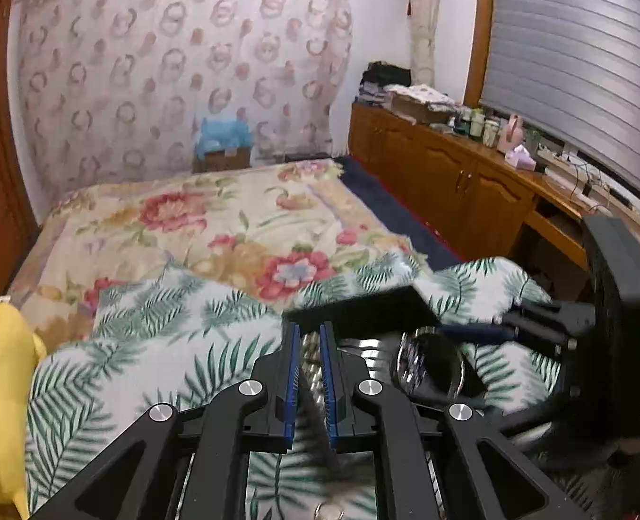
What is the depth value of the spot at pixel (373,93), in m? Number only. 1.851
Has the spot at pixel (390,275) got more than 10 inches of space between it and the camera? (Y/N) Y
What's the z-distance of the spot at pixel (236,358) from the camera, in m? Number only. 0.246
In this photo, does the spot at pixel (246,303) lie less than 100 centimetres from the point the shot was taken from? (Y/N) Y
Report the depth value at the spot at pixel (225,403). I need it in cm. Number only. 6.9
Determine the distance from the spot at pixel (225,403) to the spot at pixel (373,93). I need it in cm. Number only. 221.8
